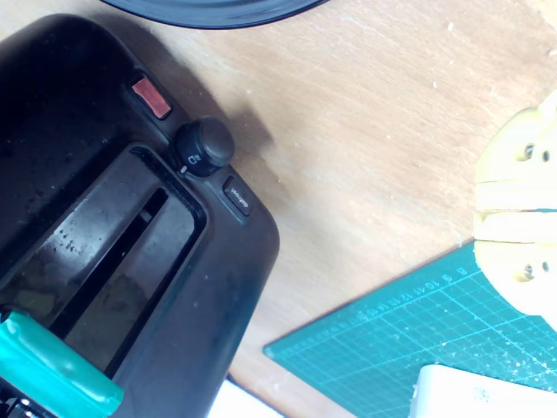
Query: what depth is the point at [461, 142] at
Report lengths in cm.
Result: 28.7 centimeters
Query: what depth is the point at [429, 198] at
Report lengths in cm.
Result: 32.3 centimeters
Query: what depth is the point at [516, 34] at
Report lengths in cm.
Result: 23.7 centimeters
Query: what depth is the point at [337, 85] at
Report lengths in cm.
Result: 28.8 centimeters
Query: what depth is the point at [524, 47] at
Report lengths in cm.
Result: 24.0 centimeters
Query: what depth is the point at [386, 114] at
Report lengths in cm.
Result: 29.1 centimeters
